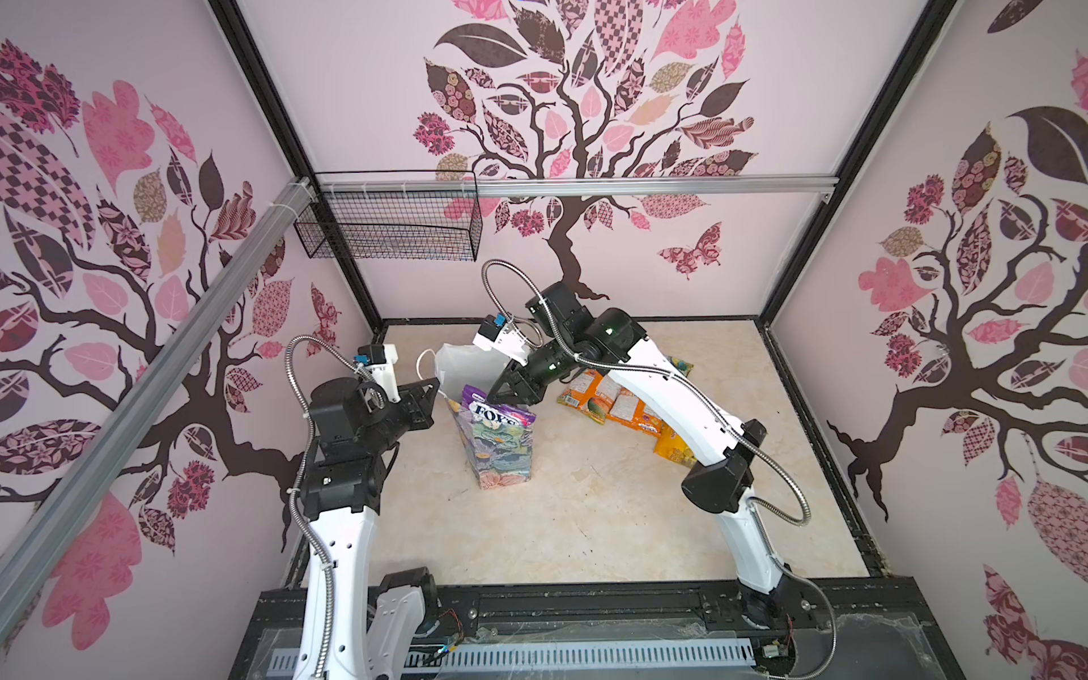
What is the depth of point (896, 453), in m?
0.820
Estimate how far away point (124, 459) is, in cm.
50.1
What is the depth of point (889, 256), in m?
0.832
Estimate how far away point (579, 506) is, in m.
0.884
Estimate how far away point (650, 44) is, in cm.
74.8
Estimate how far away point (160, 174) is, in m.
0.584
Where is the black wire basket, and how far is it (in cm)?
(446, 226), 81.6 cm
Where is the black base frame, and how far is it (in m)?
(893, 631), 0.736 m
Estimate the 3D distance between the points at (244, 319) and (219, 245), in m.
0.130
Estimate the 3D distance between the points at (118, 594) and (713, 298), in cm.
134.8
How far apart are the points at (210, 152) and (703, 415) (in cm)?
86.6
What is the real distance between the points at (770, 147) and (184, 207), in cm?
110.4
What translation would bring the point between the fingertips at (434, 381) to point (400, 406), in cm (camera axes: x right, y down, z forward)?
-2.1, 3.2, -10.1
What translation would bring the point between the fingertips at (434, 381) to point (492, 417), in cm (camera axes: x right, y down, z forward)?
10.0, 6.3, -0.5
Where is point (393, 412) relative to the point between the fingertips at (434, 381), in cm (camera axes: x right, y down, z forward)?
-2.6, 3.9, -11.6
